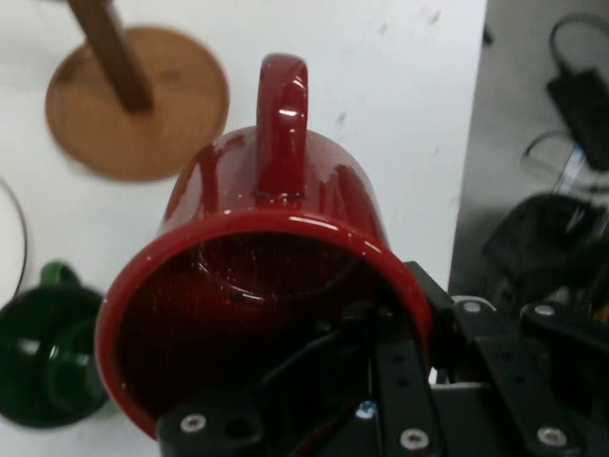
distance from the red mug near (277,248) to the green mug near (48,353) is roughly 26 centimetres
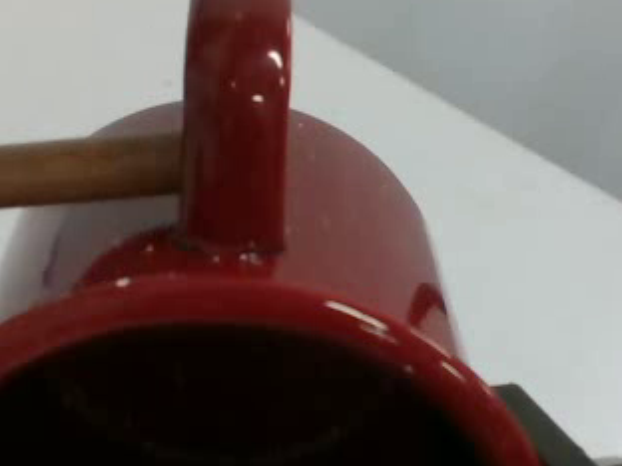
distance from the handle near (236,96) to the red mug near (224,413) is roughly 10 centimetres
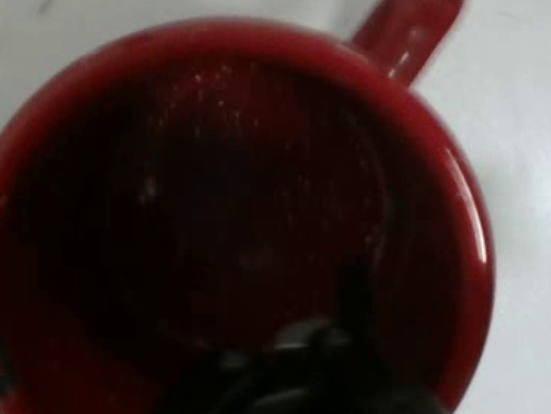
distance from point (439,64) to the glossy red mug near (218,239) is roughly 8 centimetres
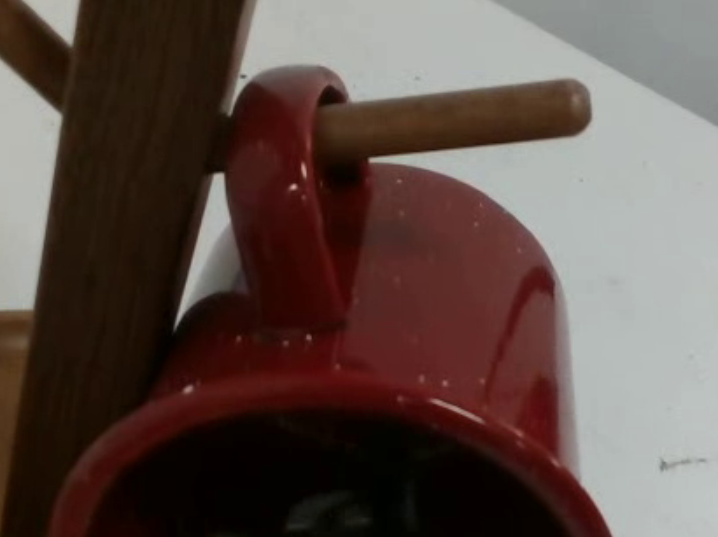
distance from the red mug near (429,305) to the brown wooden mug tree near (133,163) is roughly 5 centimetres
